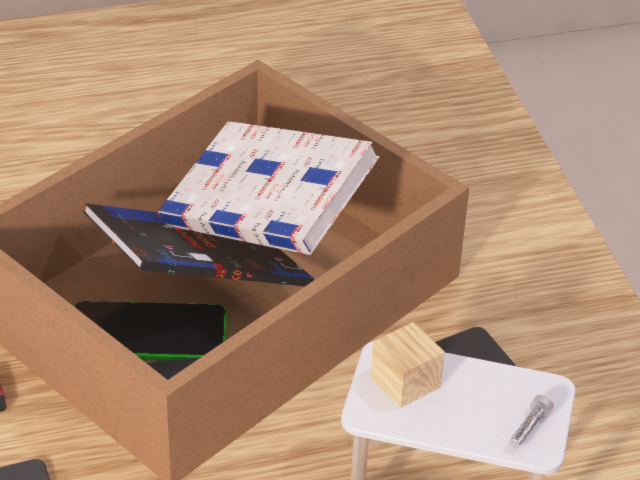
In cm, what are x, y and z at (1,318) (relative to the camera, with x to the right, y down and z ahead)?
(-30.6, 7.5, 154.4)

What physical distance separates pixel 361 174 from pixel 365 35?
0.50 meters

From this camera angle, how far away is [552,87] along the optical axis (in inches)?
118.89

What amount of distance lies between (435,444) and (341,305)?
0.22 metres

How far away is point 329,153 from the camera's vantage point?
1550 mm

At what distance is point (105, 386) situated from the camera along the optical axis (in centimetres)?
144.9

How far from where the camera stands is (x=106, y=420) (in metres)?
1.48

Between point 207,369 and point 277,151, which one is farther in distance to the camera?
point 277,151

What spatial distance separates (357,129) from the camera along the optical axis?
1.66 meters

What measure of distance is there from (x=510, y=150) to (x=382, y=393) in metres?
0.53

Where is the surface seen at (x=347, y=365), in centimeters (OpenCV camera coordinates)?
(2.7, 12.3, 157.0)

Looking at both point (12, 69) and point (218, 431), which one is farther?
point (12, 69)

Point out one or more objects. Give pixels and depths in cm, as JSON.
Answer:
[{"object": "bolt", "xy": [537, 412], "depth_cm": 134.9}]

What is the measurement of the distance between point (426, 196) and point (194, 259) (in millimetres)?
251

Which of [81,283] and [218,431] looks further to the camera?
[81,283]

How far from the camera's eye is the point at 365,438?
1.36m

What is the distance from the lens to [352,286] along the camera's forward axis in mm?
1515

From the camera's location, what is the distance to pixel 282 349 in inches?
58.12
